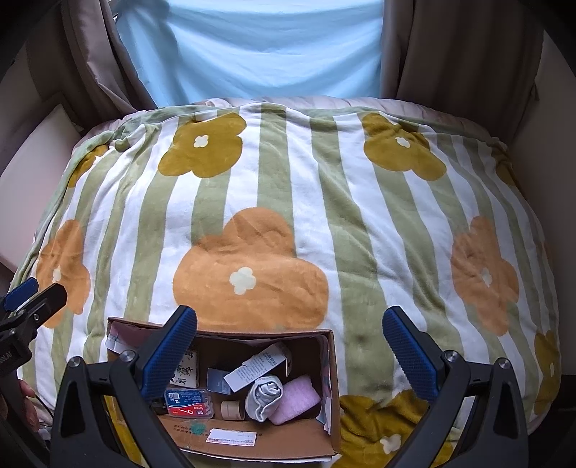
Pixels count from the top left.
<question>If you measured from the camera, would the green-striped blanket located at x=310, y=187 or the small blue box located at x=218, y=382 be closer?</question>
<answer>The small blue box</answer>
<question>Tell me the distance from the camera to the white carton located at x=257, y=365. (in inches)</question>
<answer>Roughly 9.3 in</answer>
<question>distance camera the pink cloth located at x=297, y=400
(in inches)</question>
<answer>Roughly 9.4 in</answer>
